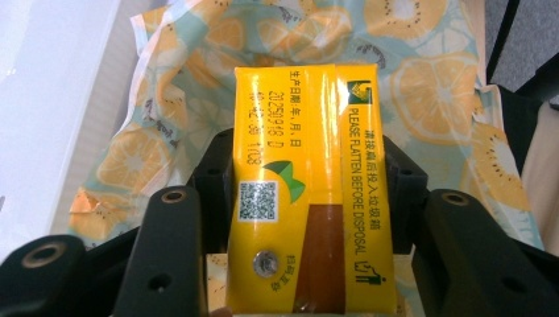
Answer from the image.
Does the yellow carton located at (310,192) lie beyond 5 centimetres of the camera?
Yes.
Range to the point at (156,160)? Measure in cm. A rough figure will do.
Measured from the camera, the point at (156,160) is 14 centimetres away.
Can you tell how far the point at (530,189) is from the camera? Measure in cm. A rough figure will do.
Measured from the camera, the point at (530,189) is 28 centimetres away.
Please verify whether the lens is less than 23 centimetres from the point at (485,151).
Yes.
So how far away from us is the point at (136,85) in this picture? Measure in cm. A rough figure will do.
The camera sees the point at (136,85) at a depth of 14 centimetres.
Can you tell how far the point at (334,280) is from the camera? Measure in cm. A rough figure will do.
The depth of the point at (334,280) is 8 centimetres.
